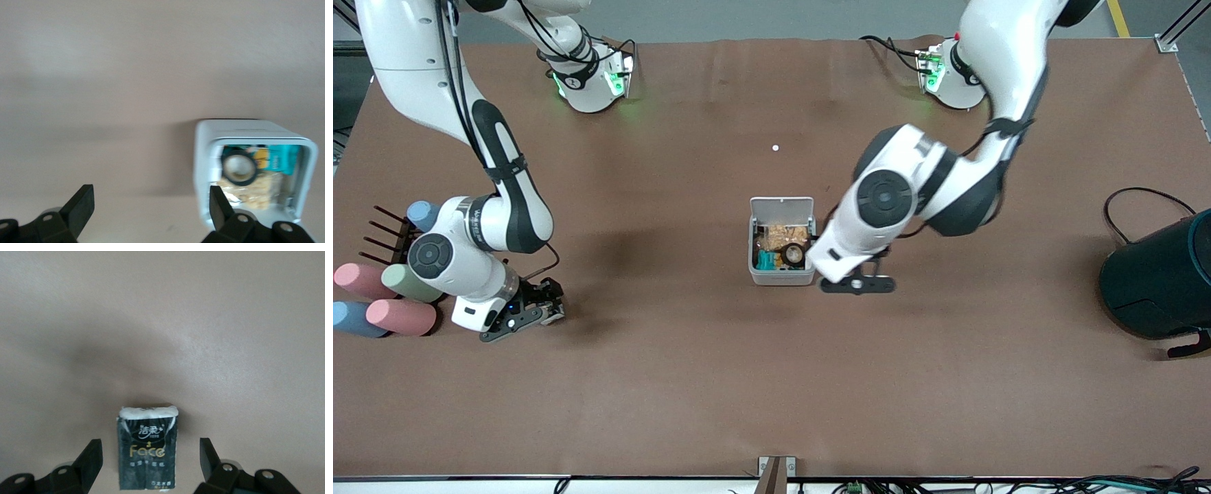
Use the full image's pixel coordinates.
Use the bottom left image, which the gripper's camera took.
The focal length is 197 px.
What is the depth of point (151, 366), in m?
0.190
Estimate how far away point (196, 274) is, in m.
0.182
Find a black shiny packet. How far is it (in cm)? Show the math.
Location: (147, 443)
Opposite edges: (118, 448), (175, 448)
Span in pixels = 175 − 118 = 57 px
True span ≈ 5.0 cm
Distance = focal length × true span ÷ span in pixels = 197 × 5.0 ÷ 57 = 17.3 cm
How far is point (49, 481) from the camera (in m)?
0.102
